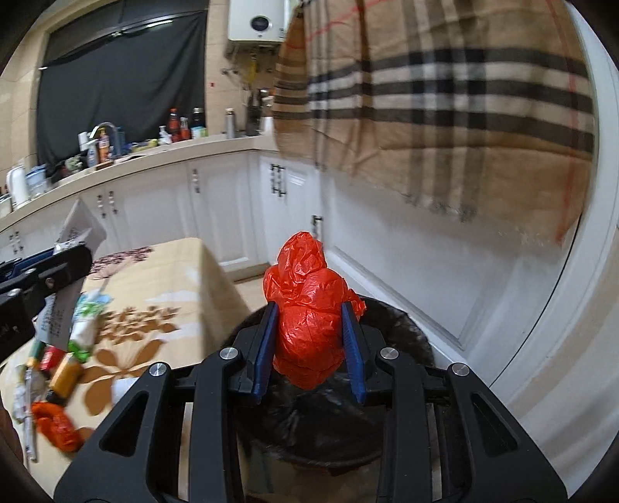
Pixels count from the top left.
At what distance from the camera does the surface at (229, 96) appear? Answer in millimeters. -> 1307 mm.
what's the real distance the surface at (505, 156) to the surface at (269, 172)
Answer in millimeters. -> 916 mm.
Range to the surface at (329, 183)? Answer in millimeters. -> 573 mm.
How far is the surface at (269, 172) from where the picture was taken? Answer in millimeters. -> 971 mm.
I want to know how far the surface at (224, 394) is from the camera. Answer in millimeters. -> 58 mm.
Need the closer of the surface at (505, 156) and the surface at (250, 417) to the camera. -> The surface at (505, 156).
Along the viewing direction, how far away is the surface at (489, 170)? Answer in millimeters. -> 188 mm.
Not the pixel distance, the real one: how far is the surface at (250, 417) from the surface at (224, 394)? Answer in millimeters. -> 296 mm.
